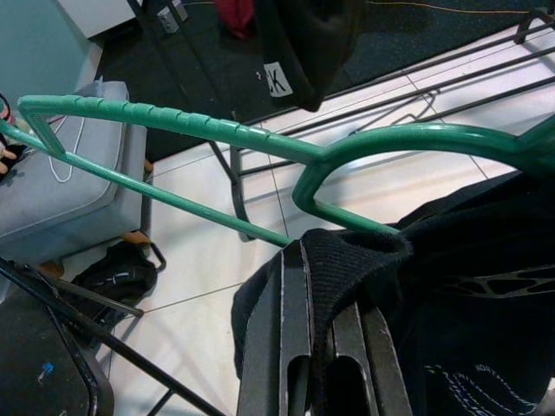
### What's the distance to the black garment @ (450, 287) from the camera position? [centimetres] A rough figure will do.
11 cm

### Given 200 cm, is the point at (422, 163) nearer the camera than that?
Yes

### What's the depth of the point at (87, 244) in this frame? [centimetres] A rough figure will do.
103 cm

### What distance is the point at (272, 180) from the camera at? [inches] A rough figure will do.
47 in

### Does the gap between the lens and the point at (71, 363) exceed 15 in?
Yes

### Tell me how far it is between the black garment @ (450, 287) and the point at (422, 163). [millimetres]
1029 mm

